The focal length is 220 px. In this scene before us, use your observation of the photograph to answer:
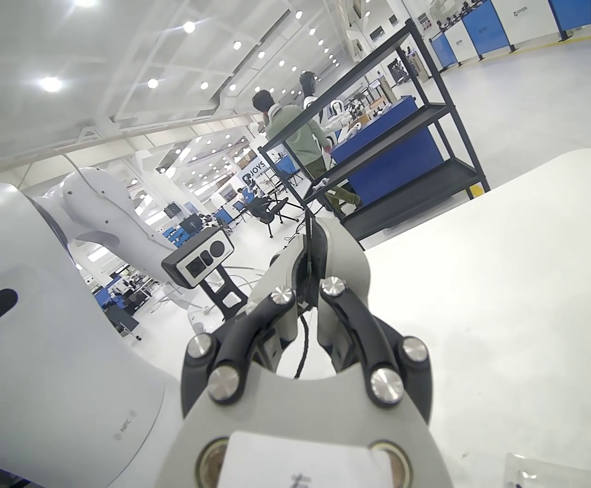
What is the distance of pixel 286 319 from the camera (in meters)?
0.084

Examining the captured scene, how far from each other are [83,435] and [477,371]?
49.0 centimetres

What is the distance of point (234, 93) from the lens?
234.93 inches

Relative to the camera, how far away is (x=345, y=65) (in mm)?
6081

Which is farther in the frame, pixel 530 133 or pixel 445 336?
pixel 530 133

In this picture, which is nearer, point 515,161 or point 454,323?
point 454,323

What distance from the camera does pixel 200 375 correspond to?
65mm

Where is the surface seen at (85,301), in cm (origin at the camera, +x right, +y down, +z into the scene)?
(-30.6, 9.4, 30.7)

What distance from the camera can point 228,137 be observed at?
240.28 inches

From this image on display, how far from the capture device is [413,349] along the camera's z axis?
6.9 centimetres

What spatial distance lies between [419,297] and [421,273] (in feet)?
0.188

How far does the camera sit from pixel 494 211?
0.413 metres

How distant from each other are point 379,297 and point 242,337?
410mm

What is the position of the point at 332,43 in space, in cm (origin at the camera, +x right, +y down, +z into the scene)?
(102.0, -530.2, 582.6)

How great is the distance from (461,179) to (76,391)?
1.507 m

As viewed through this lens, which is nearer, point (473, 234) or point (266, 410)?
point (266, 410)

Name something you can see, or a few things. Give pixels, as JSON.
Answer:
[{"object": "clear bag", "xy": [545, 472]}, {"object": "strap", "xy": [308, 225]}]

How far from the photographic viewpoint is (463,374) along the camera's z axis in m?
0.255
